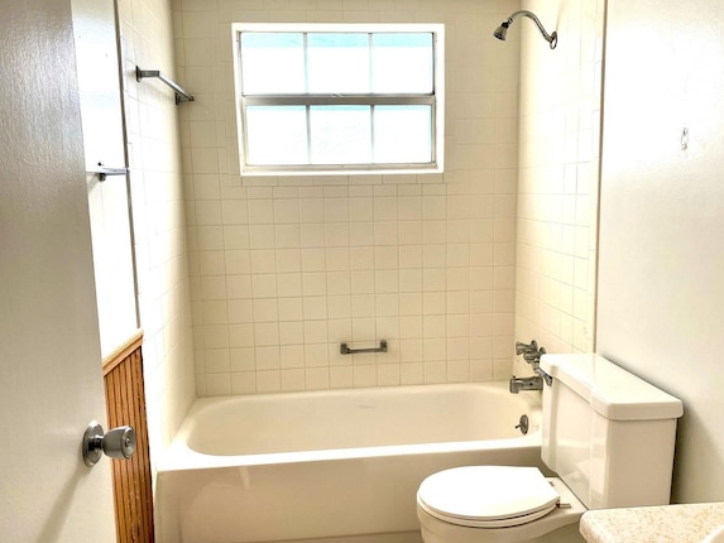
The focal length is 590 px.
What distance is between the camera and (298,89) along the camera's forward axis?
2.90 m

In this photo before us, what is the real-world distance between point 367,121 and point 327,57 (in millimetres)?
363

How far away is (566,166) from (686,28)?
815 mm

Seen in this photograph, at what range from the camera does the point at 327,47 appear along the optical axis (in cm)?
288

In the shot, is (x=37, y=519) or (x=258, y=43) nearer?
(x=37, y=519)

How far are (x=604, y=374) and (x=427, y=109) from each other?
1.68 m

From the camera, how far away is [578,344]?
222cm

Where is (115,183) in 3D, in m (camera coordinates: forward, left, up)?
(1.80, 0.75, 0.27)

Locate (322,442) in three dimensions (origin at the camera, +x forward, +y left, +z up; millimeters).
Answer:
(2891, 192, -843)

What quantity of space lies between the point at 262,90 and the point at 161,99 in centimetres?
63

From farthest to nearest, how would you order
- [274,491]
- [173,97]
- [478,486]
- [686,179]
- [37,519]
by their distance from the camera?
[173,97] > [274,491] > [478,486] > [686,179] > [37,519]

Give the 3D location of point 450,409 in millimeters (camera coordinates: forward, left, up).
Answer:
(2938, -445, -696)

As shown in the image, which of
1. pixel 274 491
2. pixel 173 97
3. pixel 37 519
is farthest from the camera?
pixel 173 97

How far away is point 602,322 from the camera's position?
2.00 m

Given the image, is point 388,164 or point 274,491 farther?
point 388,164

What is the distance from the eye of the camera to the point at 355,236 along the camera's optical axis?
2857 mm

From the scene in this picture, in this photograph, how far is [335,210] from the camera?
283 centimetres

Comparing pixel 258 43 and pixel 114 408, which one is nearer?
pixel 114 408

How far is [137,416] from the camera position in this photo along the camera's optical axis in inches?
76.3

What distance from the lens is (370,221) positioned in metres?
2.85

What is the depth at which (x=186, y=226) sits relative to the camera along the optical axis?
2762mm

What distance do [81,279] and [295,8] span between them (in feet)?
7.20

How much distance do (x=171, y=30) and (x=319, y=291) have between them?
4.42ft
